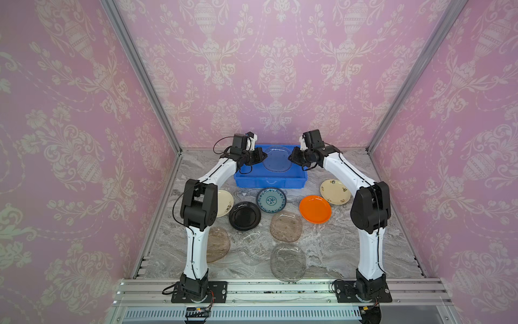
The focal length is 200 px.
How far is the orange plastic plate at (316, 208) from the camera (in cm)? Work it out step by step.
Edges: (316, 194), (316, 223)
Real size ≈ 13.5 cm
Size in the image = 223 - 194 = 29 px
Distance from the camera = focal length * real size / size in the image = 200 * 13.5 / 29 = 93.1 cm
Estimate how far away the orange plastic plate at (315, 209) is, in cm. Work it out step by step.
Edges: (299, 209), (331, 209)
Real size ≈ 15.1 cm
Size in the image = 331 - 299 = 32 px
Distance from the camera = focal length * real size / size in the image = 200 * 15.1 / 32 = 94.4 cm
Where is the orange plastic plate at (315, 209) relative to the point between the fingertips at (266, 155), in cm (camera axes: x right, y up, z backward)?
23.4, -25.8, 3.0
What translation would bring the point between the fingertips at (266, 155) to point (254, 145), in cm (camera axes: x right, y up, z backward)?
-5.5, 4.2, 7.9
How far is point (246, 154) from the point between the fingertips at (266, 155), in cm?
15.3
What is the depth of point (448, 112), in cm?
75.3
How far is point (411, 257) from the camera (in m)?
0.84
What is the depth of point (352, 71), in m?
0.90
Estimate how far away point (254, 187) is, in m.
1.05
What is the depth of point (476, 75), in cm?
66.0
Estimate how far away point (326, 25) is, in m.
0.77
